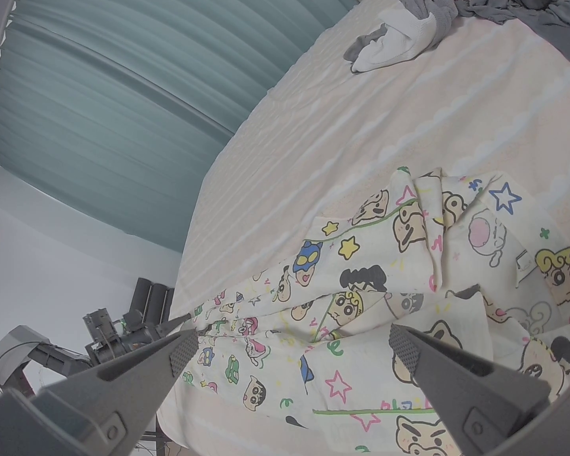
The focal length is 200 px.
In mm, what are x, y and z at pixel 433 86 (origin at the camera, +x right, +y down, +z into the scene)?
(203, -195, 206)

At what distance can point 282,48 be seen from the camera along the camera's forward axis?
1063 millimetres

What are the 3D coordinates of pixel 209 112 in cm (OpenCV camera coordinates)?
(-54.7, -84.1, 131.7)

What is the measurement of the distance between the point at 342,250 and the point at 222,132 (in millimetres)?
1548

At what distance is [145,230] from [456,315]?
8.446ft

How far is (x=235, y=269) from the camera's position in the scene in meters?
0.434

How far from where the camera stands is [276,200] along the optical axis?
416 mm

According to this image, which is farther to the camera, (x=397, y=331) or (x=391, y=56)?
(x=391, y=56)

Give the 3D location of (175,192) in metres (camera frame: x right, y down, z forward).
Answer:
(-1.046, -0.337, 1.795)

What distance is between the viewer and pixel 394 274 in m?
0.144

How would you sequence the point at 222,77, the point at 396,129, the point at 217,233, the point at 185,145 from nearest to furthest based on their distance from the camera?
the point at 396,129, the point at 217,233, the point at 222,77, the point at 185,145

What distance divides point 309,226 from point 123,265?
2.397 m

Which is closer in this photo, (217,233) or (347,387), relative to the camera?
(347,387)

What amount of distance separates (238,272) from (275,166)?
0.265 meters

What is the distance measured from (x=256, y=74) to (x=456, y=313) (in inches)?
61.11

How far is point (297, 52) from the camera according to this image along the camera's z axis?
1.091 m

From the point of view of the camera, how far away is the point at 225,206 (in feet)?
2.236

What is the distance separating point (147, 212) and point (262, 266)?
82.20 inches

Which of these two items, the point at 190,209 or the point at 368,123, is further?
the point at 190,209

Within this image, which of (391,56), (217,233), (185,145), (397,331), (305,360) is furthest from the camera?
(185,145)

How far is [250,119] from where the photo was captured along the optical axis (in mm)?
1048

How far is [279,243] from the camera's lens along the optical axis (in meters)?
0.345

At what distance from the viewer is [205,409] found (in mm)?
299
